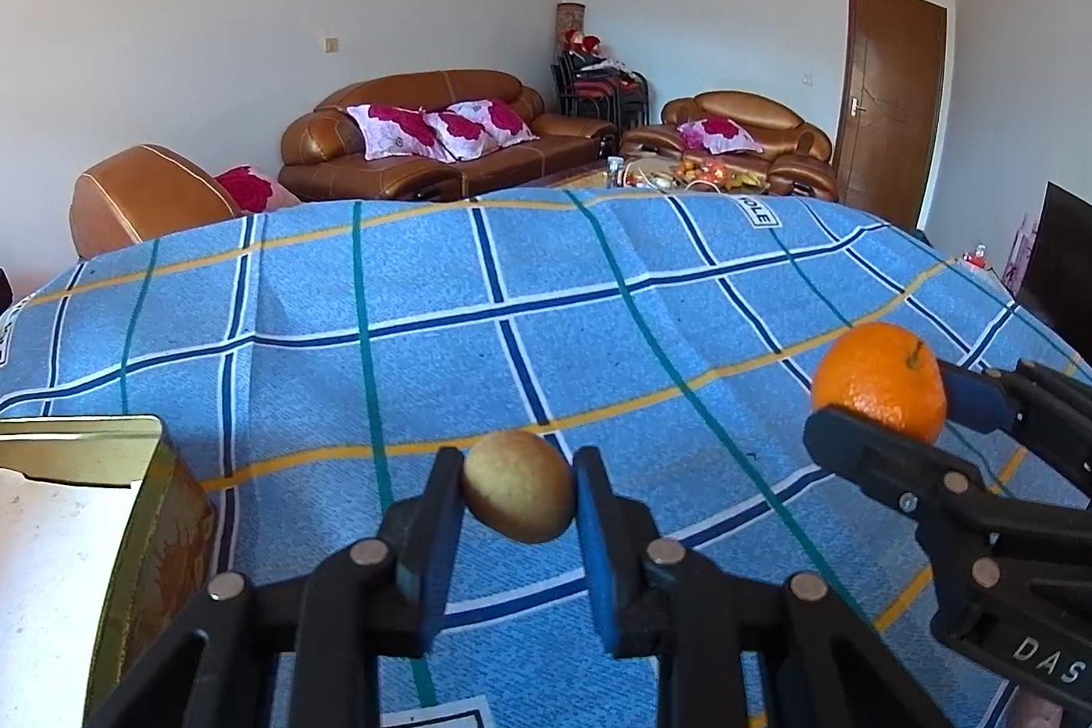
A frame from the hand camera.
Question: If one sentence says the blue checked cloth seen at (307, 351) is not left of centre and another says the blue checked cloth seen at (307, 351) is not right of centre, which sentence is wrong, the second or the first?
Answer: The first

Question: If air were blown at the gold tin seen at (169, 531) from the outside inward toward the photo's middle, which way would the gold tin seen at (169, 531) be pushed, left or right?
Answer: Right

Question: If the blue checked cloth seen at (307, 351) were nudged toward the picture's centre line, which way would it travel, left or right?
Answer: Right

